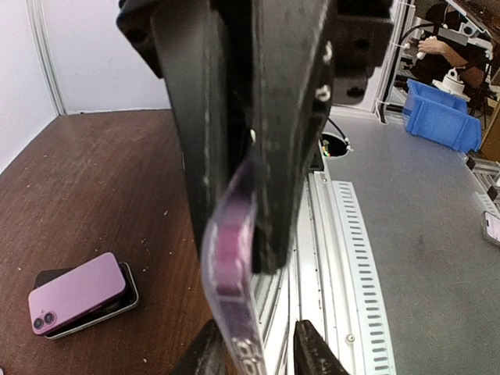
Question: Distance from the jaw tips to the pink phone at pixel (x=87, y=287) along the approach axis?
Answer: 131 mm ahead.

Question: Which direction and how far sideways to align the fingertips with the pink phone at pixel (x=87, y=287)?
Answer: Estimate: 212 mm to the left.

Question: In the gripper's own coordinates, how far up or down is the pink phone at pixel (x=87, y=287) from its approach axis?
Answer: Shift 126 mm down.

